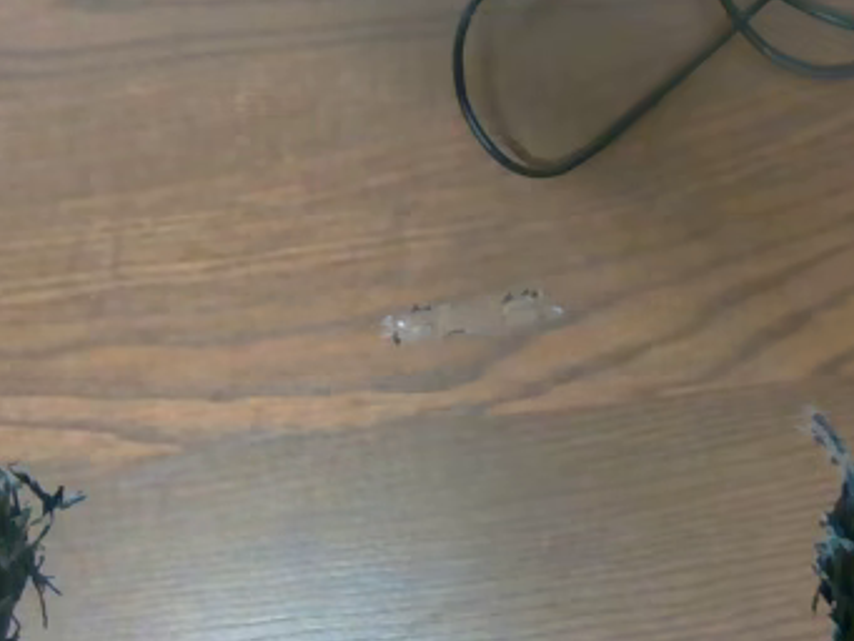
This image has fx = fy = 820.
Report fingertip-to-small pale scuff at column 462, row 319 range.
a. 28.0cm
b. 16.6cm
a
